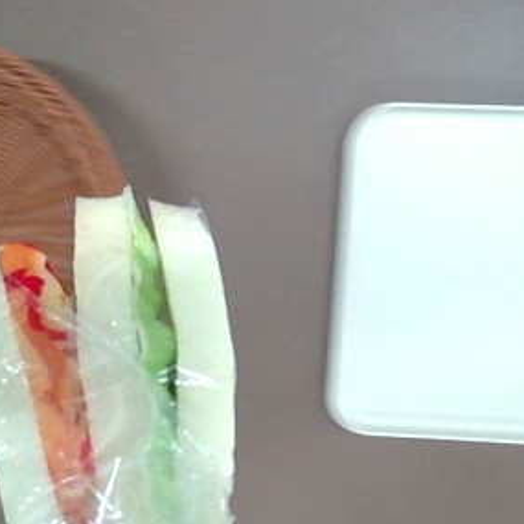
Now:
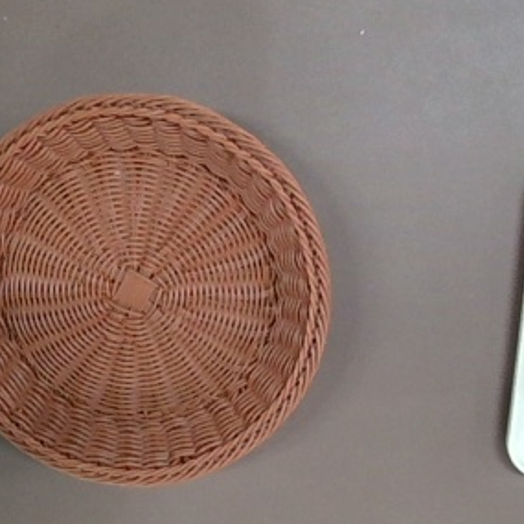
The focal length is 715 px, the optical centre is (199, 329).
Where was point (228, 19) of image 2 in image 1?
out of view
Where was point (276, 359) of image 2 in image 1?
hidden
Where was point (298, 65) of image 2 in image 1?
[115, 14]
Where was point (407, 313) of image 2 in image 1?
[230, 263]
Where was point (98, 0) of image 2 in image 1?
out of view
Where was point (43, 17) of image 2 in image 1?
out of view
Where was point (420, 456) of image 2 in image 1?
[249, 408]
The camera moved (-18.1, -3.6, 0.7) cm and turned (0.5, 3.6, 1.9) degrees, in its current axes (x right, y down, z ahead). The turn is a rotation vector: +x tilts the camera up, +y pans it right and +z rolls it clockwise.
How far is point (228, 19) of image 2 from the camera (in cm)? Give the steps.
Same point in image 1: out of view, so can't triangulate
Depth ~ 52.7 cm
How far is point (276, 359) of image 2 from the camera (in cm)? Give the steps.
Same point in image 1: hidden, so can't triangulate
Depth ~ 54.9 cm
